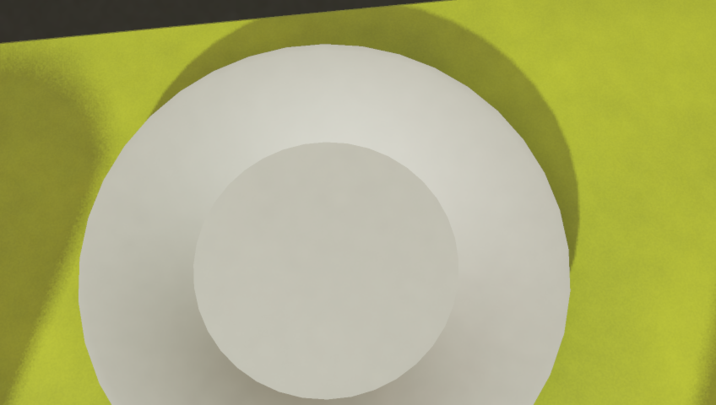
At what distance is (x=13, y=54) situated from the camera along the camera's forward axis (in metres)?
0.29

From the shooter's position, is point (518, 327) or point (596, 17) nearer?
point (518, 327)

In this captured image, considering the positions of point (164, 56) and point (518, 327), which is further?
point (164, 56)

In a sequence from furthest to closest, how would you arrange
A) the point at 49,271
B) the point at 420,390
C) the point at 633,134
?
1. the point at 633,134
2. the point at 49,271
3. the point at 420,390

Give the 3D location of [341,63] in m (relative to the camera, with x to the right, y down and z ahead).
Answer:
(-0.006, -0.055, 0.275)

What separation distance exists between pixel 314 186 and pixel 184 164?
0.163ft

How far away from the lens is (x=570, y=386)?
247 millimetres

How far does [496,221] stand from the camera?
0.26 m

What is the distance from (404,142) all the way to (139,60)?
117 millimetres

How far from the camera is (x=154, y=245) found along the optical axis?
0.830ft

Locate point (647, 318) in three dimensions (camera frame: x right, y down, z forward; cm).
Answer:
(10.6, 4.2, 25.5)

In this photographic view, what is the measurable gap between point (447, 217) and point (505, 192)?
2.3 centimetres

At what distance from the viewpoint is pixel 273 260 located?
0.26 m

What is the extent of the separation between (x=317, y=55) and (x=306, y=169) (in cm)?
4.6

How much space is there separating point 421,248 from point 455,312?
27 mm

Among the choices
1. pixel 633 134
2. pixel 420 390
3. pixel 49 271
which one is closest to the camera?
pixel 420 390

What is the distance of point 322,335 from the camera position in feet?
0.81

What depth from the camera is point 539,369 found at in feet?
0.77

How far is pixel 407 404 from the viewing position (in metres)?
0.24

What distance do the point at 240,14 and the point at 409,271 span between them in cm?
48.3

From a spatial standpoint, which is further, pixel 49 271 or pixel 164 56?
pixel 164 56

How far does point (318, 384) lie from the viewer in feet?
0.80

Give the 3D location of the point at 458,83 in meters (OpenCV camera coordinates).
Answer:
(0.039, -0.046, 0.271)
